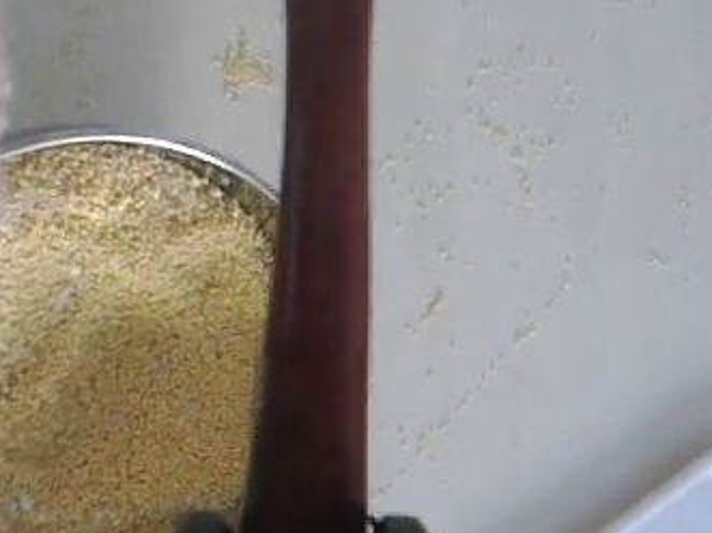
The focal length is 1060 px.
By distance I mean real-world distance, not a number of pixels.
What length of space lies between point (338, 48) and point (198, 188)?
16.1cm

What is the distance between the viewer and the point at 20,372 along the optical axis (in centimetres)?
26.0

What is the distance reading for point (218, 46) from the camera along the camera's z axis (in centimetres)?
31.0

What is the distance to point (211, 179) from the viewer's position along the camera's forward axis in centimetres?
26.7

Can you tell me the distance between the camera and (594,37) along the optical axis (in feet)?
1.275

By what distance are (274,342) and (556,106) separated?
0.971 feet

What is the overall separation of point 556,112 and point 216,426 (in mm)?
177

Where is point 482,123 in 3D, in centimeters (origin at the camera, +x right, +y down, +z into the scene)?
(4.3, -4.9, 37.0)

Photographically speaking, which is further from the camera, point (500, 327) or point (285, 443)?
point (500, 327)

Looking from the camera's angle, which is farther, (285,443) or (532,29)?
(532,29)

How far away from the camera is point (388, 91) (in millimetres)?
346

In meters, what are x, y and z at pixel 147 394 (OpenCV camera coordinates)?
(-0.057, 0.035, 0.285)

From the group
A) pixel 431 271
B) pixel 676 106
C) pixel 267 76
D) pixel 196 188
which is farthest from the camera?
pixel 676 106

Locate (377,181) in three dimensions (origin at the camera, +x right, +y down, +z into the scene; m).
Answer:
(0.007, -0.028, 0.351)

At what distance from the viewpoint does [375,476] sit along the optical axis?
378mm

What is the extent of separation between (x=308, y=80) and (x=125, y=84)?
7.88 inches

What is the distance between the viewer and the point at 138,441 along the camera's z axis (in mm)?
284

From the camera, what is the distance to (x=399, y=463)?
0.382m

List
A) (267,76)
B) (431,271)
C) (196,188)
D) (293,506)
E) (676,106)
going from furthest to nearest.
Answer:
(676,106) > (431,271) > (267,76) > (196,188) > (293,506)

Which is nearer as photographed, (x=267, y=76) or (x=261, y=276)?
(x=261, y=276)

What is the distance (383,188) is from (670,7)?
13.8 cm

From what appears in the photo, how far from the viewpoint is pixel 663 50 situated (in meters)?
0.408

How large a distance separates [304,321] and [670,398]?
37.8 centimetres
